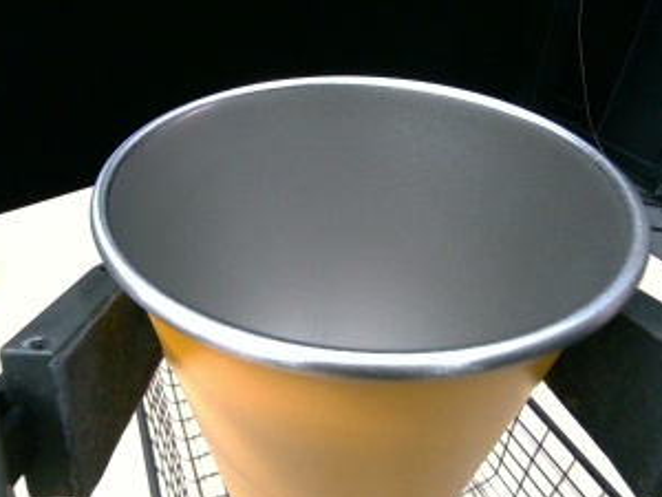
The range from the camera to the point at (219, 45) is 81.8 cm.
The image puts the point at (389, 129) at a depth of 10.1 cm.
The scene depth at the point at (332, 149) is 10.4 cm.
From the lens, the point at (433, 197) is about 10.2 cm away.
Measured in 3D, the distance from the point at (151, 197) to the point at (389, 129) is 5.0 cm.
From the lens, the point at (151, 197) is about 8.0 cm away.
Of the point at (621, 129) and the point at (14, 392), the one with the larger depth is the point at (621, 129).
